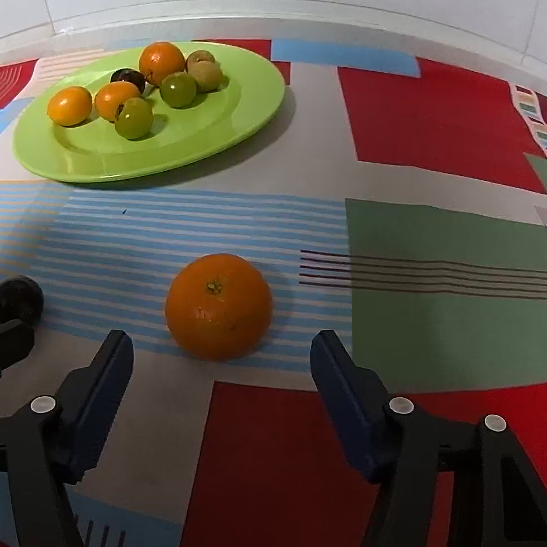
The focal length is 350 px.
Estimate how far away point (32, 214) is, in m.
0.202
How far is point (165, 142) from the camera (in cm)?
22.8
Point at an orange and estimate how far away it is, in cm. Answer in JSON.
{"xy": [218, 305], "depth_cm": 11.9}
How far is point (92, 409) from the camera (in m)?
0.073
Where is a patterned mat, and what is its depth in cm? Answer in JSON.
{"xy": [443, 124], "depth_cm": 23.9}
